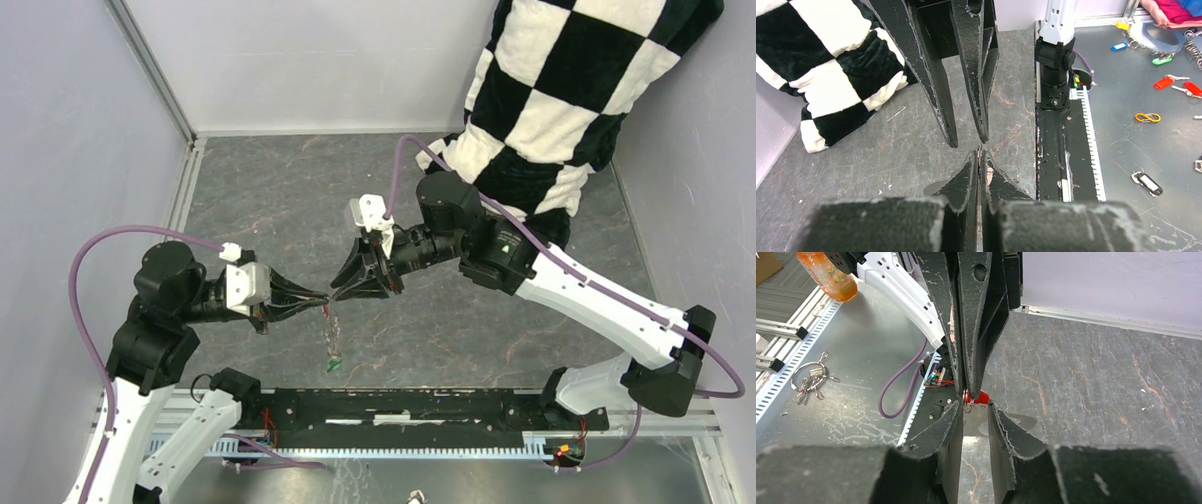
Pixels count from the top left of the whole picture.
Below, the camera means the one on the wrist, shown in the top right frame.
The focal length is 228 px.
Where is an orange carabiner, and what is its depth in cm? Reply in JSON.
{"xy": [1148, 117], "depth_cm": 51.8}
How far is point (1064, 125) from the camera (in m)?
0.541
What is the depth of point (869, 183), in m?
0.537
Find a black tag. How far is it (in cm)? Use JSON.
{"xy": [1148, 182], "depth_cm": 43.3}
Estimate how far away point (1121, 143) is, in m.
0.495
